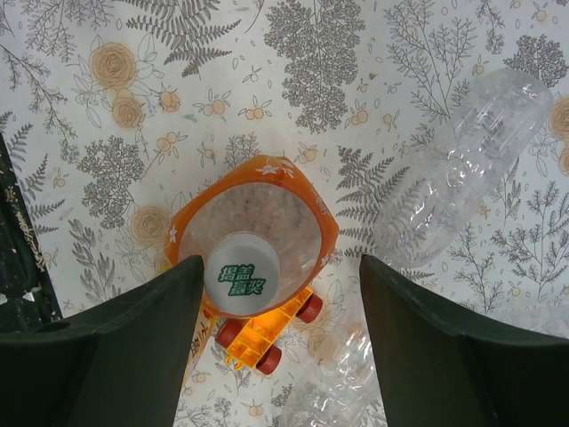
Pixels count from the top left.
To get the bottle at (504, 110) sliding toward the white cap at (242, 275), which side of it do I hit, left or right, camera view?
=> right
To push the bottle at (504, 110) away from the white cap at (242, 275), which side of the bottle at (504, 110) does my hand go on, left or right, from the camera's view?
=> left
